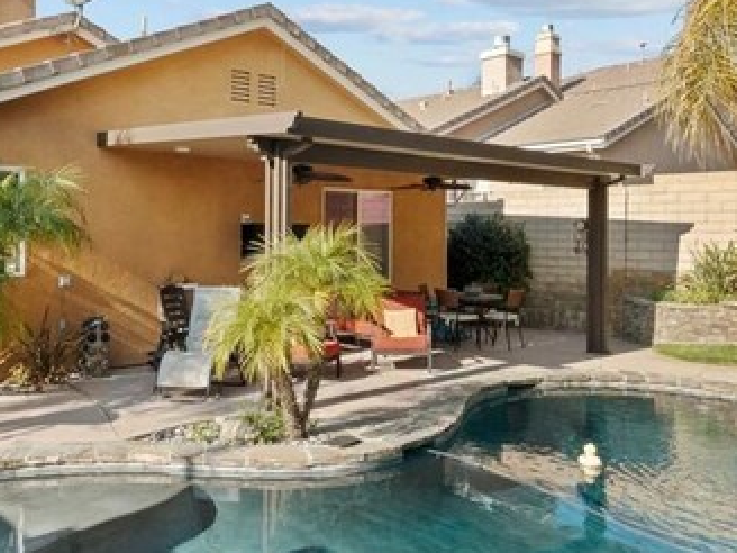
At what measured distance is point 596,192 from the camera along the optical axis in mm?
17441

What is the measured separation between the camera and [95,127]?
1341 centimetres

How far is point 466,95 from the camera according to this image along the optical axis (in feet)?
114

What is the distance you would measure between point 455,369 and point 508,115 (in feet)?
56.2

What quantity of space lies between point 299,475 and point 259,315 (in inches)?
72.9

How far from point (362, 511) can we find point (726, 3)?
32.9 ft

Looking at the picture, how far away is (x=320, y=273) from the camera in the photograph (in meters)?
9.21

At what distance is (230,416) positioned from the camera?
10.6m

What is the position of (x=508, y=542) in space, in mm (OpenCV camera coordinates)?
(1319, 2523, 8080)

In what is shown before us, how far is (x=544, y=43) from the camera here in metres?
32.2

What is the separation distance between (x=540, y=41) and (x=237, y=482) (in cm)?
2711

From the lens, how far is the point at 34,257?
41.9ft

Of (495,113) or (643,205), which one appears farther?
(495,113)

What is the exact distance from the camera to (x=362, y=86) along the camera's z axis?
17.7m

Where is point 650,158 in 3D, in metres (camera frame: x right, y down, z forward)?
(8.65, -3.67, 25.86)

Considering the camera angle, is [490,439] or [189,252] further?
[189,252]

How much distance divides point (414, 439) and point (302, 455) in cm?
162

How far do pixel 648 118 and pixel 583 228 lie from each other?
5870 millimetres

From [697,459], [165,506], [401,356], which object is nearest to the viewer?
[165,506]

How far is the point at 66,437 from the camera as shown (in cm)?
965

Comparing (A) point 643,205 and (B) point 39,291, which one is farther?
(A) point 643,205

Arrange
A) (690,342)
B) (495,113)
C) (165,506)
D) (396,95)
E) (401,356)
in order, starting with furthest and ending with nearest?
1. (396,95)
2. (495,113)
3. (690,342)
4. (401,356)
5. (165,506)

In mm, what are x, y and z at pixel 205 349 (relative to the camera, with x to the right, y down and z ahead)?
(-2336, 1036, 11653)
